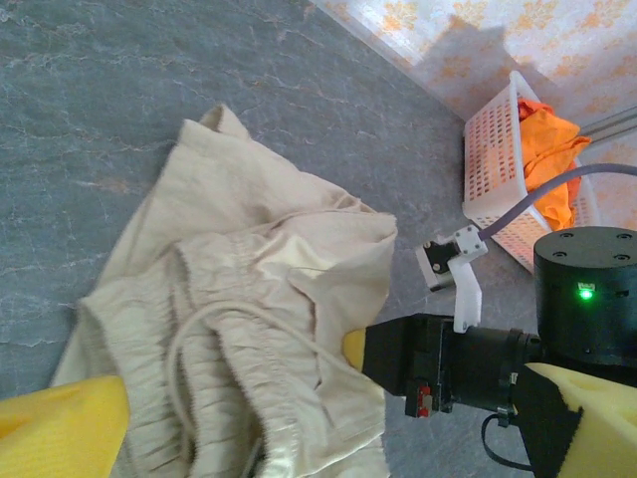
(1) How far to the side of the end effector does the gathered waistband seen at [239, 368] lie (centimetres)?
Solution: 4.9 centimetres to the left
(2) How much reach is still needed along the approach axis to get level with the gathered waistband seen at [239, 368] (centimetres)?
Solution: approximately 11.2 centimetres
